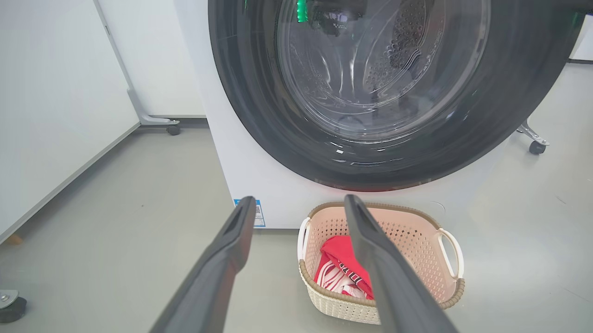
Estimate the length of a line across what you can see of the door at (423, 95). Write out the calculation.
Actual size ≈ 42.4 cm
Endpoints: (226, 95), (545, 95)
Size in pixels = 545 − 226 = 319 px
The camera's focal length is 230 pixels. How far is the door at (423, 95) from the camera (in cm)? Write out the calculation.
Distance from the camera = focal length × actual size ÷ size in pixels = 230 × 42.4 ÷ 319 = 30.6 cm
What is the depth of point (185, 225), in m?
0.638
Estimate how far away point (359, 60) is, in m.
0.380
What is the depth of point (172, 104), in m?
0.971
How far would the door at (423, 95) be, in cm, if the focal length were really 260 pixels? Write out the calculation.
Distance from the camera = focal length × actual size ÷ size in pixels = 260 × 42.4 ÷ 319 = 34.6 cm
